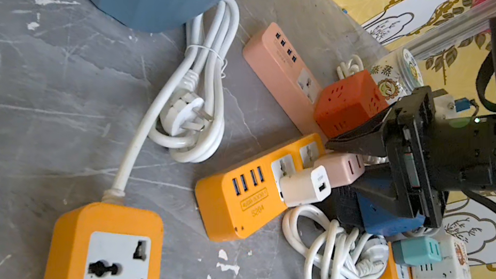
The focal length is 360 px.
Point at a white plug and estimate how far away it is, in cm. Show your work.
Location: (304, 188)
Edges: (280, 193), (329, 181)
Apparent span = √((329 − 280)² + (193 − 181)²) = 50 px
Physical span ≈ 4.4 cm
Depth = focal length × physical span ÷ apparent span = 360 × 4.4 ÷ 50 = 31.7 cm
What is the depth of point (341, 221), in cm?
37.4
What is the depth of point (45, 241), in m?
0.197
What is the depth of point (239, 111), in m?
0.357
